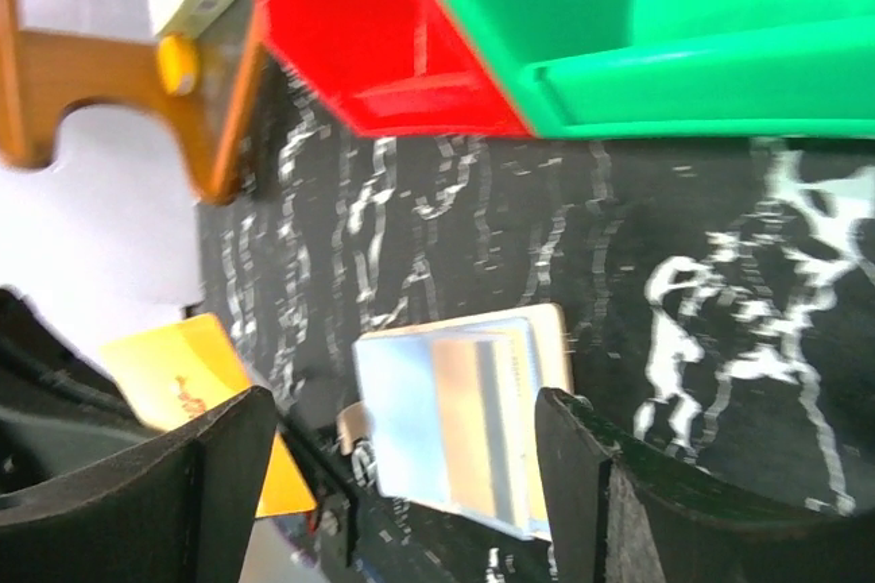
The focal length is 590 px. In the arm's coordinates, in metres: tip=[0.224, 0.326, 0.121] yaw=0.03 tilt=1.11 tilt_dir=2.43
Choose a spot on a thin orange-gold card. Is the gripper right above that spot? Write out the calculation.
Thin orange-gold card: pixel (174, 365)
Spot straight below the gripper: (650, 341)
Offset right in the image ≈ -0.093 m
Offset up in the image ≈ -0.007 m
Image right, in the arm's axes = (cos(yaw), sin(yaw)) = (cos(0.03), sin(0.03)) = (1.000, 0.030)
Image up, in the arm's axes = (-sin(yaw), cos(yaw)) = (-0.030, 1.000)
Move = offset right × image right + offset up × image up = -0.093 × (1.000, 0.030) + (-0.007) × (-0.030, 1.000) = (-0.093, -0.010) m
Target = tip + move = (0.224, 0.326) + (-0.093, -0.010) = (0.131, 0.316) m
Distance to move = √((-0.093)² + (-0.010)²) = 0.094 m
Lined up (within 0.02 m)? 0.094 ≥ 0.02, so no
